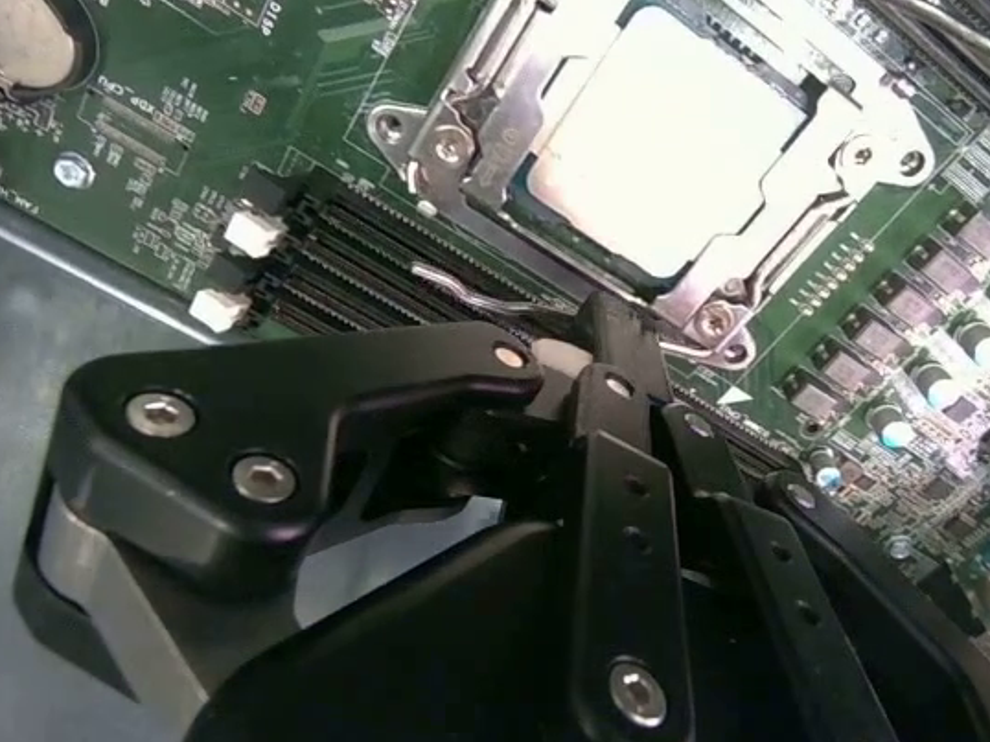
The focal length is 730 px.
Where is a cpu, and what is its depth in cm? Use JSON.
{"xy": [683, 142], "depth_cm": 14.6}
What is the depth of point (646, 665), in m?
0.067
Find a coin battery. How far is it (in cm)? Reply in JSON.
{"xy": [21, 32], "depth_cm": 13.9}
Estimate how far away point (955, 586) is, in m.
0.211
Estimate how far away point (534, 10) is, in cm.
13.6
